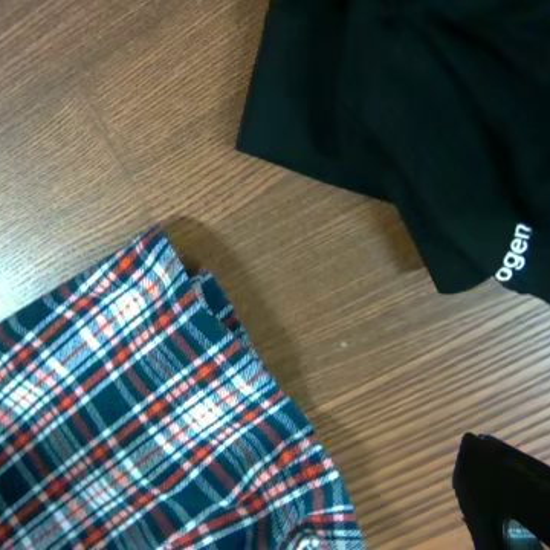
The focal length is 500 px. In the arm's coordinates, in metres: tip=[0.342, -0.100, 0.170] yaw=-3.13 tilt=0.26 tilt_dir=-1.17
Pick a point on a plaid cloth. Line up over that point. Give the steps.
Plaid cloth: at (150, 449)
Going straight down, the gripper lands at: (263, 274)
Offset right in the picture ~ -0.063 m
Offset up in the picture ~ -0.102 m
Picture right, in the arm's axes = (cos(yaw), sin(yaw)) = (cos(-3.13), sin(-3.13)) = (-1.000, -0.012)
Picture up, in the arm's axes = (-sin(yaw), cos(yaw)) = (0.012, -1.000)
Move = offset right * picture right + offset up * picture up = -0.063 * (-1.000, -0.012) + (-0.102) * (0.012, -1.000) = (0.062, 0.103) m
Target = tip + move = (0.342, -0.100) + (0.062, 0.103) = (0.404, 0.003) m
Length of the move = sqrt(0.062**2 + 0.103**2) = 0.120 m
Lined up before the move (within 0.02 m)? 0.120 >= 0.02, so no
